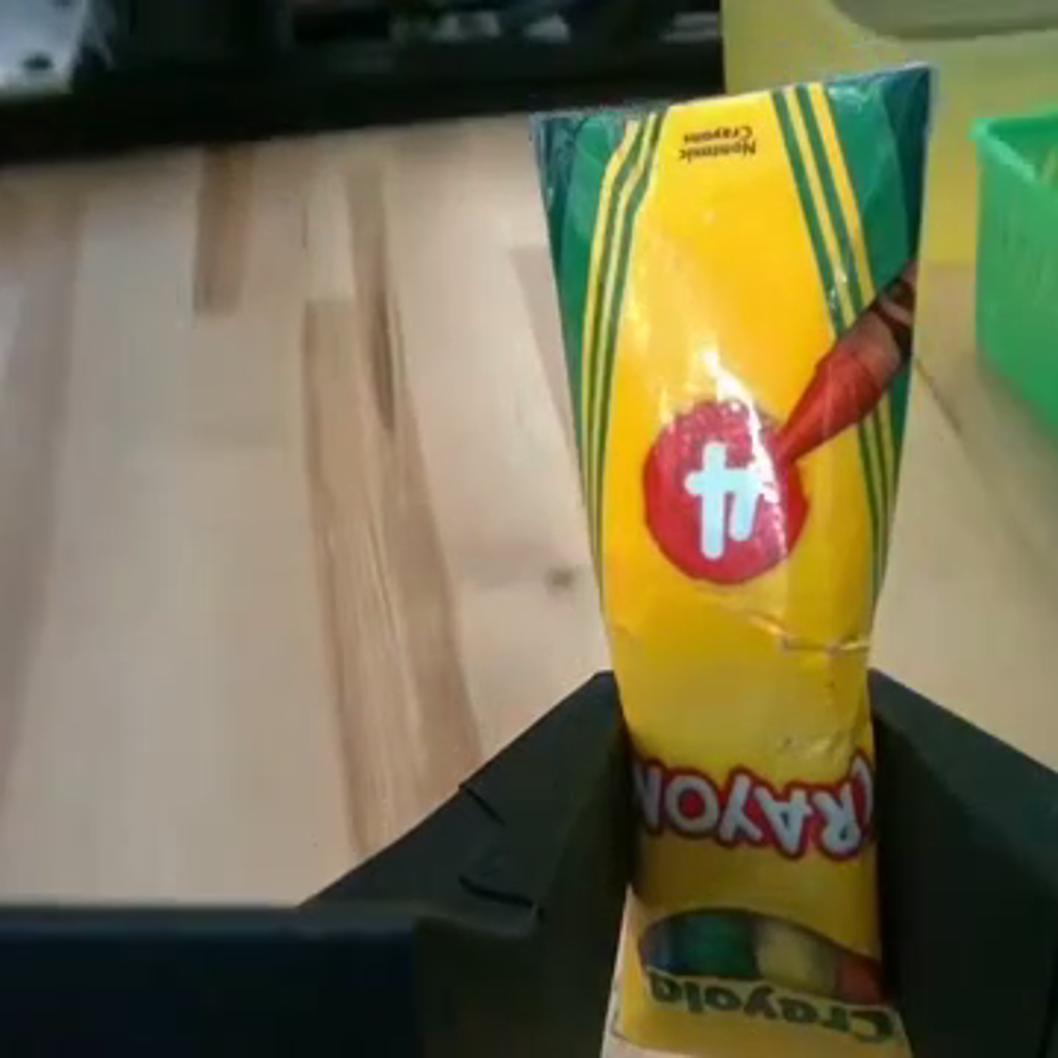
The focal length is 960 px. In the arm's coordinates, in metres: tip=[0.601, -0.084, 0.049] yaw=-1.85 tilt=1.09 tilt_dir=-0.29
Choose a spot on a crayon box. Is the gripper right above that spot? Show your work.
Crayon box: at (742, 504)
Spot straight below the gripper: (743, 704)
Gap right in the image ≈ -0.003 m
Gap up in the image ≈ -0.003 m
Image right, in the arm's axes = (cos(yaw), sin(yaw)) = (cos(-1.85), sin(-1.85)) = (-0.276, -0.961)
Image up, in the arm's axes = (-sin(yaw), cos(yaw)) = (0.961, -0.276)
Move = gap right × image right + gap up × image up = -0.003 × (-0.276, -0.961) + (-0.003) × (0.961, -0.276) = (-0.002, 0.004) m
Goal = tip + move = (0.601, -0.084) + (-0.002, 0.004) = (0.599, -0.080) m
Distance to move = √((-0.002)² + 0.004²) = 0.004 m
Lined up (within 0.02 m)? 0.004 < 0.02, so yes
